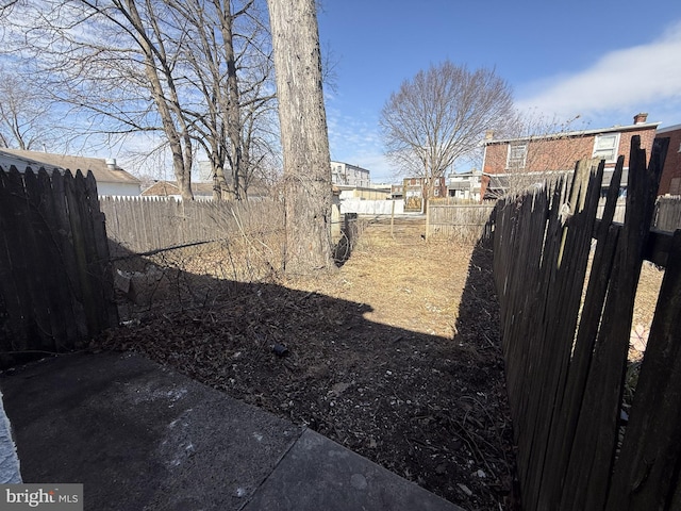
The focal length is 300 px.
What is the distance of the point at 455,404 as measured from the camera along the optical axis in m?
2.50

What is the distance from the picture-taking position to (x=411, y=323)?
4.05 m

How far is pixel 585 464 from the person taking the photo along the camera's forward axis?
3.38ft

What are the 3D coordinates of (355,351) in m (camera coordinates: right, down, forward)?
(0.17, 1.05, 3.31)

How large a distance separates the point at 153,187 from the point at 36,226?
49.1 meters

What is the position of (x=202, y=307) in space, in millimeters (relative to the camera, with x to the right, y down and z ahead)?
(-1935, 725, 4273)

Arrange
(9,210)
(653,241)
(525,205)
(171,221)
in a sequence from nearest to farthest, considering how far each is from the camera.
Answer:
(653,241), (9,210), (525,205), (171,221)

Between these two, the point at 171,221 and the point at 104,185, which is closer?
the point at 171,221

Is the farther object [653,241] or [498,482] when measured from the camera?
[498,482]

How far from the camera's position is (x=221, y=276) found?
20.4 feet

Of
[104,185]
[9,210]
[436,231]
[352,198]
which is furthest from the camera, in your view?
[352,198]

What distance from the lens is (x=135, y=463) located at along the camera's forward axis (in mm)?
1847

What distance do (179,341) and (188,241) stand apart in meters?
7.64

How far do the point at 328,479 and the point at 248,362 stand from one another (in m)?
1.57

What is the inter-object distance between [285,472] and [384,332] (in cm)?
217

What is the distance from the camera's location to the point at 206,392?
2520 millimetres

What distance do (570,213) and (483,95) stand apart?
31.4m

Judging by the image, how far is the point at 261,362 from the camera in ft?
10.0

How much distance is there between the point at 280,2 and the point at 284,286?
479 cm

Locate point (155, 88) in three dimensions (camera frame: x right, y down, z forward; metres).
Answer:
(-6.71, -6.05, 11.06)

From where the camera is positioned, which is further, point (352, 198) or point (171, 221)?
point (352, 198)

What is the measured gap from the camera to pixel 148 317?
397cm

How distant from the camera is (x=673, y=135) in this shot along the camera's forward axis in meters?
21.6
